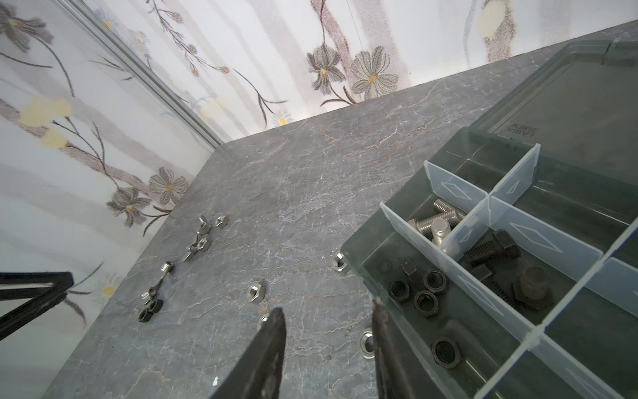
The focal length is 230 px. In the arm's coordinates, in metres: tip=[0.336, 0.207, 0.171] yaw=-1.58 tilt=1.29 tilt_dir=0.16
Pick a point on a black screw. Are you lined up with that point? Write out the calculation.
Black screw: pixel (499, 248)
Spot straight below the gripper: (416, 373)
Error right in the picture ~ 0.098 m
Error up in the picture ~ 0.074 m
Picture right, in the arm's axes = (cos(yaw), sin(yaw)) = (cos(-1.58), sin(-1.58)) = (-0.009, -1.000)
Picture up, in the arm's axes = (-sin(yaw), cos(yaw)) = (1.000, -0.009)
Move = error right * picture right + error up * picture up = 0.098 * (-0.009, -1.000) + 0.074 * (1.000, -0.009) = (0.073, -0.099) m
Goal = tip + move = (0.336, 0.207) + (0.073, -0.099) = (0.409, 0.108) m
Length of the move = sqrt(0.073**2 + (-0.099)**2) = 0.123 m
Lined up (within 0.02 m)? 0.123 >= 0.02, so no
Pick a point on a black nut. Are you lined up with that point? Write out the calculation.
Black nut: pixel (426, 302)
Spot straight below the gripper: (416, 373)
Error right in the picture ~ 0.025 m
Error up in the picture ~ 0.050 m
Picture right, in the arm's axes = (cos(yaw), sin(yaw)) = (cos(-1.58), sin(-1.58)) = (-0.009, -1.000)
Picture up, in the arm's axes = (-sin(yaw), cos(yaw)) = (1.000, -0.009)
Move = error right * picture right + error up * picture up = 0.025 * (-0.009, -1.000) + 0.050 * (1.000, -0.009) = (0.050, -0.025) m
Goal = tip + move = (0.336, 0.207) + (0.050, -0.025) = (0.386, 0.182) m
Length of the move = sqrt(0.050**2 + (-0.025)**2) = 0.056 m
Lined up (within 0.02 m)? 0.056 >= 0.02, so no
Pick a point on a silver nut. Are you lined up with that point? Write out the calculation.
Silver nut: pixel (256, 293)
Spot straight below the gripper: (416, 373)
Error right in the picture ~ -0.200 m
Error up in the picture ~ 0.100 m
Picture right, in the arm's axes = (cos(yaw), sin(yaw)) = (cos(-1.58), sin(-1.58)) = (-0.009, -1.000)
Picture up, in the arm's axes = (-sin(yaw), cos(yaw)) = (1.000, -0.009)
Move = error right * picture right + error up * picture up = -0.200 * (-0.009, -1.000) + 0.100 * (1.000, -0.009) = (0.102, 0.199) m
Goal = tip + move = (0.336, 0.207) + (0.102, 0.199) = (0.438, 0.406) m
Length of the move = sqrt(0.102**2 + 0.199**2) = 0.224 m
Lined up (within 0.02 m)? 0.224 >= 0.02, so no
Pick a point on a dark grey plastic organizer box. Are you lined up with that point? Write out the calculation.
Dark grey plastic organizer box: pixel (546, 157)
Spot straight below the gripper: (416, 373)
Error right in the picture ~ 0.161 m
Error up in the picture ~ 0.128 m
Picture right, in the arm's axes = (cos(yaw), sin(yaw)) = (cos(-1.58), sin(-1.58)) = (-0.009, -1.000)
Picture up, in the arm's axes = (-sin(yaw), cos(yaw)) = (1.000, -0.009)
Move = error right * picture right + error up * picture up = 0.161 * (-0.009, -1.000) + 0.128 * (1.000, -0.009) = (0.127, -0.162) m
Goal = tip + move = (0.336, 0.207) + (0.127, -0.162) = (0.463, 0.045) m
Length of the move = sqrt(0.127**2 + (-0.162)**2) = 0.206 m
Lined up (within 0.02 m)? 0.206 >= 0.02, so no
